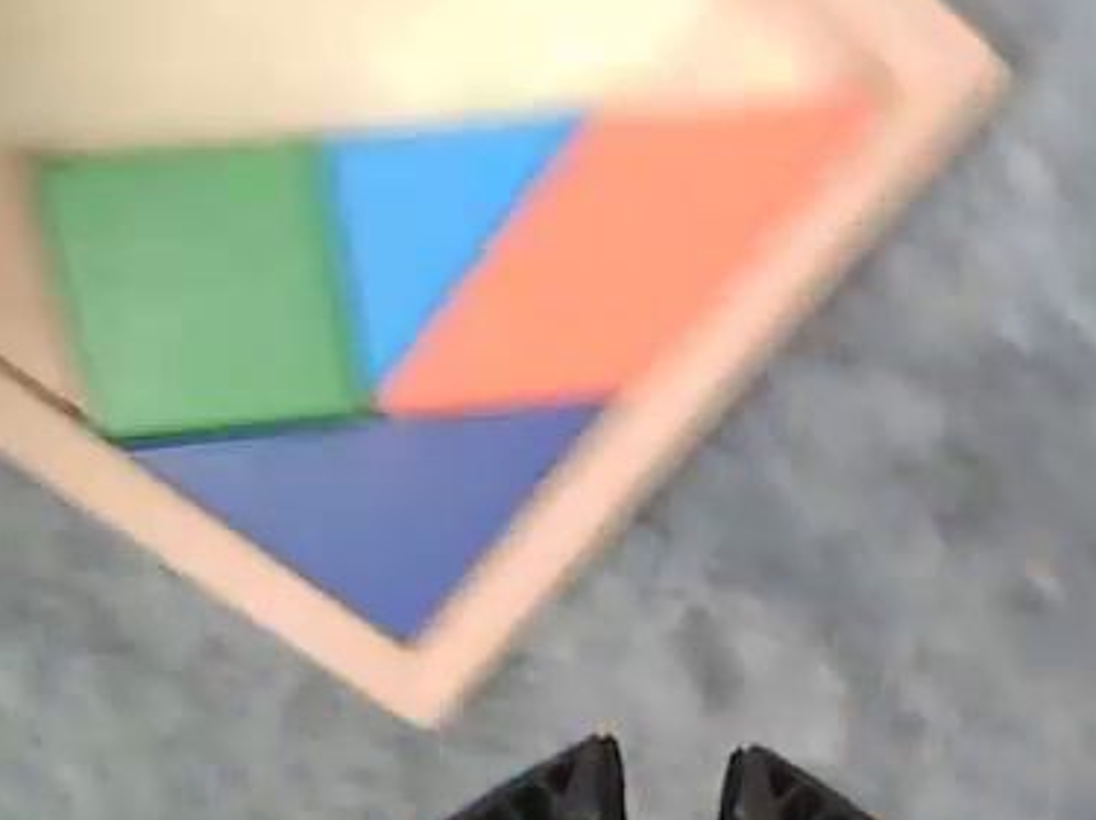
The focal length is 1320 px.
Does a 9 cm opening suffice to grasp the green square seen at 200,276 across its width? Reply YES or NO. YES.
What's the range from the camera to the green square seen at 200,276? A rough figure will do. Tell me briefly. 17 cm.
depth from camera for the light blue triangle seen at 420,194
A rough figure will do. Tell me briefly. It's 17 cm away.
